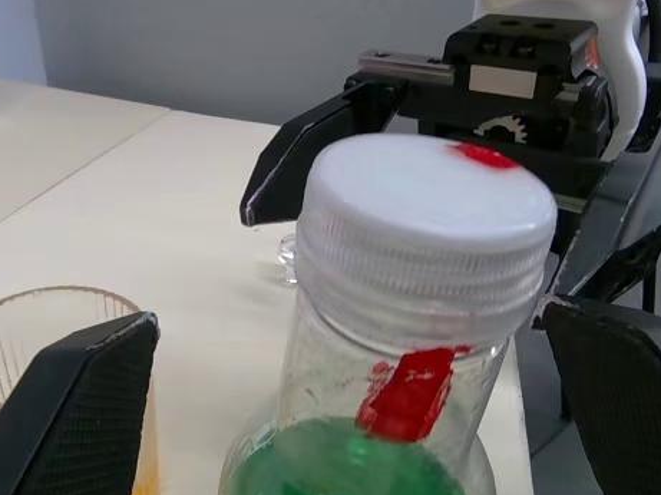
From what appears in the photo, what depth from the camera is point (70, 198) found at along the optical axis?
46.5 centimetres

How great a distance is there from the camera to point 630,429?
0.08m

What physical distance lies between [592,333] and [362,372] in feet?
0.11

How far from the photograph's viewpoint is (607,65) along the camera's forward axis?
0.534ft

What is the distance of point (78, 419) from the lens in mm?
65

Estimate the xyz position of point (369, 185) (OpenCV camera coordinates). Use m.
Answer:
(0.005, -0.009, 0.080)

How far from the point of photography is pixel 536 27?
6.17 inches

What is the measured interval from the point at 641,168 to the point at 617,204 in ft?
0.06

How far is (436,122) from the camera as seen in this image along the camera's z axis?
0.18 meters

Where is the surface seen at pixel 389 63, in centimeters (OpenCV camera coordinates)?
(1.8, -5.6, 17.6)

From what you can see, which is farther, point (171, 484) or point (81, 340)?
point (171, 484)

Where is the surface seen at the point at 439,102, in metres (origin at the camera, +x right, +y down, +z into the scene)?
(0.033, -0.044, 0.174)

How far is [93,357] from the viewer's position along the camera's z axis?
0.07 m

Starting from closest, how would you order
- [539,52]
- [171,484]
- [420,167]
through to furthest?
[420,167], [539,52], [171,484]

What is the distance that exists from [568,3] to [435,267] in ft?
0.40

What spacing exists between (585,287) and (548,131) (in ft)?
0.23

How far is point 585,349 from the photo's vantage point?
84 mm

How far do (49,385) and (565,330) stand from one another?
74 millimetres

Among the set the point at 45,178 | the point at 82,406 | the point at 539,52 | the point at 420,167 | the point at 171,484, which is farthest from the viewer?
the point at 45,178

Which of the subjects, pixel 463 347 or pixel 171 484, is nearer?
pixel 463 347

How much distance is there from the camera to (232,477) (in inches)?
4.82

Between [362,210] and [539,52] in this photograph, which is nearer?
[362,210]

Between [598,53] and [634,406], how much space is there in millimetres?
120
